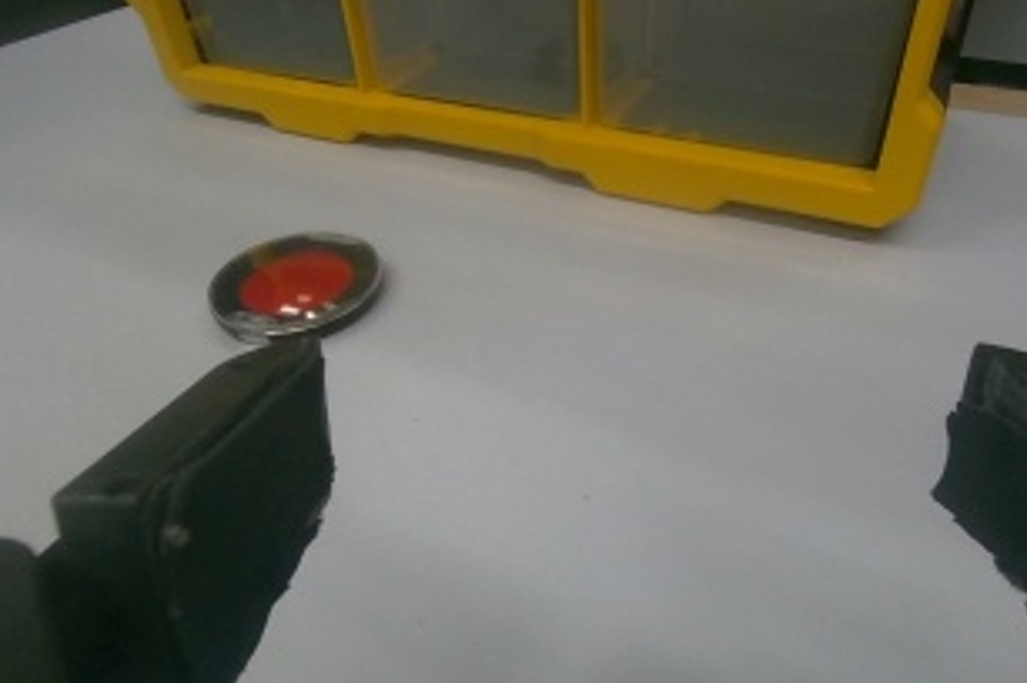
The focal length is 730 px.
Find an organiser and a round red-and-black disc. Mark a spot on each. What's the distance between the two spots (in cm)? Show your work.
Organiser: at (700, 68), depth ≈ 28.2 cm
Round red-and-black disc: at (302, 282), depth ≈ 26.5 cm
Offset across the image ≈ 17.1 cm
Depth offset = 28.2 − 26.5 = 1.7 cm
Straight-line distance = √(offset across the image² + depth offset²) = √(17.1² + 1.7²) = 17.2 cm
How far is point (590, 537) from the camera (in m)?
0.185
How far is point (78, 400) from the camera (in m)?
0.231
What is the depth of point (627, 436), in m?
0.210
